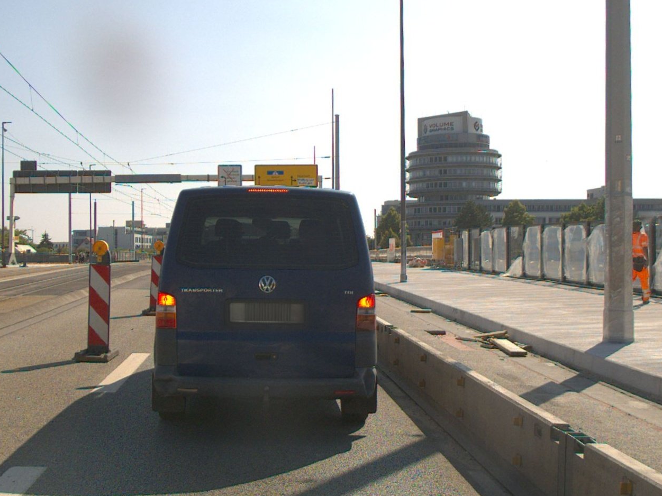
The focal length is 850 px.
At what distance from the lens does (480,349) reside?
13.5 meters

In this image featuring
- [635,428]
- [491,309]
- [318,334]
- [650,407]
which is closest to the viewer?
[318,334]

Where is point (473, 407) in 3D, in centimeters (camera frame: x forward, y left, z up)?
(686, -113, -121)

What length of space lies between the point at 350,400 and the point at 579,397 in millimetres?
2897

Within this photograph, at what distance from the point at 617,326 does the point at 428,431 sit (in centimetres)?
621

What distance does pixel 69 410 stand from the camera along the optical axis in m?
7.68

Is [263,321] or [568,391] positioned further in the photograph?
[568,391]

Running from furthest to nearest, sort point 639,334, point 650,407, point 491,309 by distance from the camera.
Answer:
1. point 491,309
2. point 639,334
3. point 650,407

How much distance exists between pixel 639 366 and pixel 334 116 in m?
48.6

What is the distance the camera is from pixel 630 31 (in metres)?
12.5

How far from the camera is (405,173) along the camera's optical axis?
30.5m

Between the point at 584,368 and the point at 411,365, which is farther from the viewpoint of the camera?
the point at 584,368

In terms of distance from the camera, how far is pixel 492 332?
49.1ft

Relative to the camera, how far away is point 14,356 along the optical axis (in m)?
11.0

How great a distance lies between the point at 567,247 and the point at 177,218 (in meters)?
22.3

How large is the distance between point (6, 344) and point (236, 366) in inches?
272

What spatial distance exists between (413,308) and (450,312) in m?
1.61

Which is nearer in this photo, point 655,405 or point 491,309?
point 655,405

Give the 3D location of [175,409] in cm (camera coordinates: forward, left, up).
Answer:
(697, 128, -126)

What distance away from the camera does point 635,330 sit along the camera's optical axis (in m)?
12.7

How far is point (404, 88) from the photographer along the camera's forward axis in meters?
30.6

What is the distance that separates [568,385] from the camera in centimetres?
1033

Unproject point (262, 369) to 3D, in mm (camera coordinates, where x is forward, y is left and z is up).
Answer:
(6571, 533, -893)
